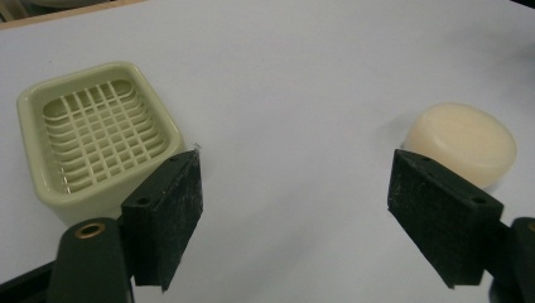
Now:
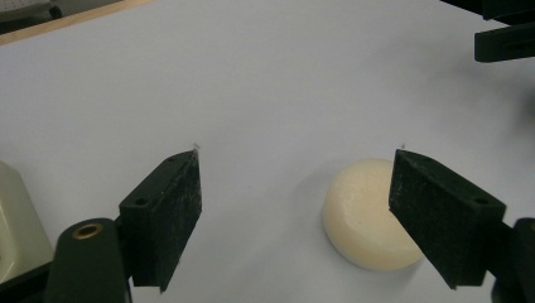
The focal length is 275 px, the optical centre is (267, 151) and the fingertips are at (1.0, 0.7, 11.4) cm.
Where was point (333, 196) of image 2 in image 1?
[420, 127]
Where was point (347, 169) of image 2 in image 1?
[432, 108]
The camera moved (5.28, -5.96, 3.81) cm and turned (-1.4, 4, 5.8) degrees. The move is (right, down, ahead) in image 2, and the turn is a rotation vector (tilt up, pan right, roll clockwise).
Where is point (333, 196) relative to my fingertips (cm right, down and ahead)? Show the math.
Same point in image 1: (420, 127)
Lens distortion: small
Without the rotation = (420, 127) rotated by (1.4, -4, -5.8) degrees = (393, 107)
Parallax in y = 107 - 196 = -89 px
Pixels from centre = 107 - 151 = -44 px
Depth = (focal length * move down - pixels from centre * move ahead) / parallax = (275 * (-5.96) - (-44) * 3.81) / (-89) = (-1639 - (-167.64)) / (-89) = -1471.36 / (-89) = 16.5 cm
Right of the camera = (x - centre x) * depth / focal length = (333 - 267) * 16.5 / 275 = 4.0 cm
Down from the camera = (y - centre y) * depth / focal length = (196 - 151) * 16.5 / 275 = 2.7 cm
From the fingertips = (right, down, depth) - fingertips = (4.0, 2.7, 16.5) - (1.0, 0.7, 11.4) = (3.0, 2.0, 5.1) cm
Between the fingers? no
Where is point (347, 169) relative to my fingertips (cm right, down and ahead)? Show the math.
Same point in image 1: (432, 108)
Lens distortion: small
Without the rotation = (432, 108) rotated by (1.4, -4, -5.8) degrees = (402, 88)
Parallax in y = 88 - 169 = -81 px
Pixels from centre = 88 - 151 = -63 px
Depth = (focal length * move down - pixels from centre * move ahead) / parallax = (275 * (-5.96) - (-63) * 3.81) / (-81) = (-1639 - (-240.03)) / (-81) = -1398.97 / (-81) = 17.3 cm
Right of the camera = (x - centre x) * depth / focal length = (347 - 267) * 17.3 / 275 = 5.0 cm
Down from the camera = (y - centre y) * depth / focal length = (169 - 151) * 17.3 / 275 = 1.1 cm
From the fingertips = (right, down, depth) - fingertips = (5.0, 1.1, 17.3) - (1.0, 0.7, 11.4) = (4.0, 0.4, 5.9) cm
Between the fingers? no
